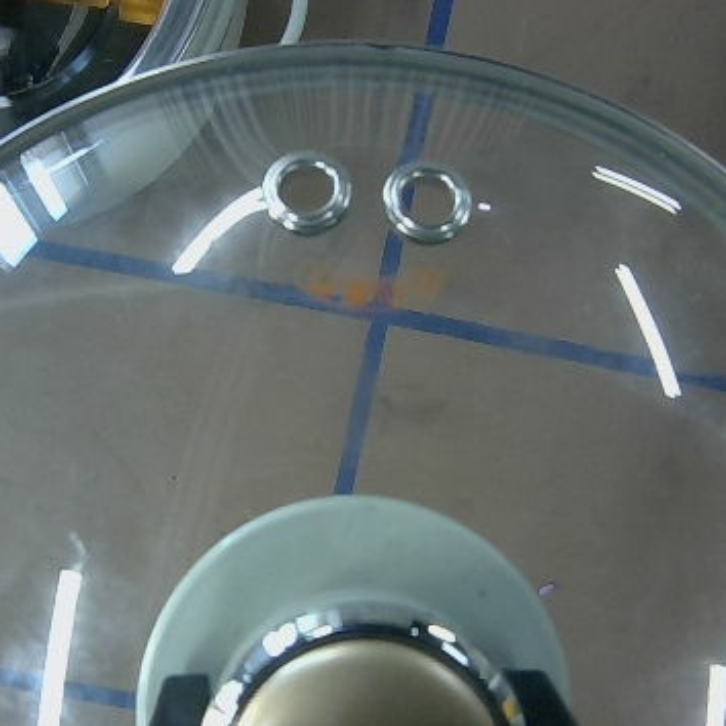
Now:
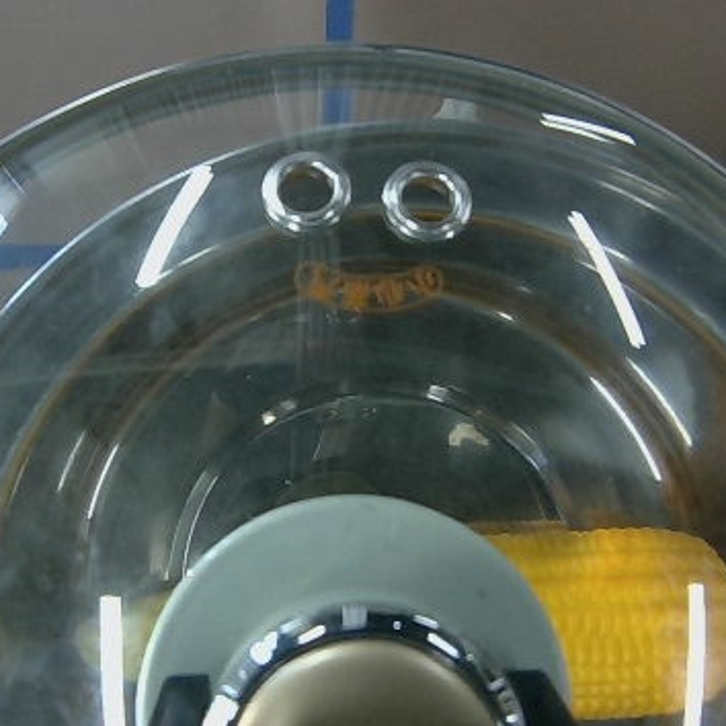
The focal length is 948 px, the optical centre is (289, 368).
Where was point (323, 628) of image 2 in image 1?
moved
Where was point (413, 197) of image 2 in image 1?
moved
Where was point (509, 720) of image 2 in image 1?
moved
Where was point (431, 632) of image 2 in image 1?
moved
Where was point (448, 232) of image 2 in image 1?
moved
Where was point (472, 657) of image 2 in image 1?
moved
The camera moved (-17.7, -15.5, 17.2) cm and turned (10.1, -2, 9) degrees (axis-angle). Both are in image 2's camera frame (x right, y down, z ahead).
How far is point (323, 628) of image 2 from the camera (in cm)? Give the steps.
In image 1: it moved, so can't triangulate
Depth by eye ≈ 13.9 cm
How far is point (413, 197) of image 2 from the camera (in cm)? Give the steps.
In image 1: it moved, so can't triangulate
Depth by eye ≈ 20.2 cm
